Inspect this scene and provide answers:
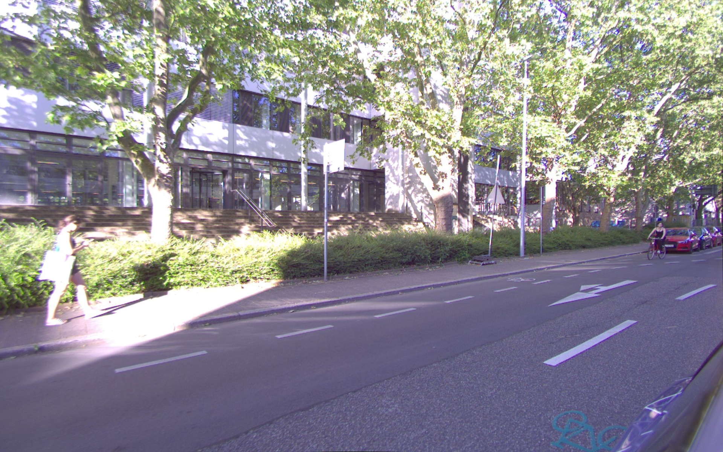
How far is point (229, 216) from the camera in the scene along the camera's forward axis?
54.6 ft

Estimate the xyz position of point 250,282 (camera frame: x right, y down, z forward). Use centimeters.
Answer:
(-249, 138, 879)

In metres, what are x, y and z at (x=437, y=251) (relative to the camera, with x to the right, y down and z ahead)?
(2.82, 1.00, 13.01)

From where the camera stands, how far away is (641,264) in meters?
14.2

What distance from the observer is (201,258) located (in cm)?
820

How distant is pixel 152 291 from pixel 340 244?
17.7ft

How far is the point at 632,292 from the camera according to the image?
823cm

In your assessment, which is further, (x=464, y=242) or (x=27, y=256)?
(x=464, y=242)

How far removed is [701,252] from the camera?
19.1 metres

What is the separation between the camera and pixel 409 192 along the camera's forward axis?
25238 mm

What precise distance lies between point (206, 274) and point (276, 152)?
52.6ft

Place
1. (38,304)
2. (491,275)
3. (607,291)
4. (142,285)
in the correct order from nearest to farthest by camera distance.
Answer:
(38,304)
(142,285)
(607,291)
(491,275)

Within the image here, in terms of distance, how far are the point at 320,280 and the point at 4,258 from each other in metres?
6.08

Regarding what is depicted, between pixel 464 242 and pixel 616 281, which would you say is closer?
pixel 616 281

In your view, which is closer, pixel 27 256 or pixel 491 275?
pixel 27 256

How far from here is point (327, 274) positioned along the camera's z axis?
10.2 meters

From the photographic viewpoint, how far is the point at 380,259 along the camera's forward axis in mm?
11416

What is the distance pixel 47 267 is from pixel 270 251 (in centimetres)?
469

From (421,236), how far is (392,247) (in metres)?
1.01

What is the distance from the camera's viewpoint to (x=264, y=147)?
22.8m

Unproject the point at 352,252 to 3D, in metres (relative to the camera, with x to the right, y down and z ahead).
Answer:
(-0.11, 0.88, 10.97)

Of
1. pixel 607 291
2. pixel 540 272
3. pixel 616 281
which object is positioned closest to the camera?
pixel 607 291

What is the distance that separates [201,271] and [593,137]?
2748 cm
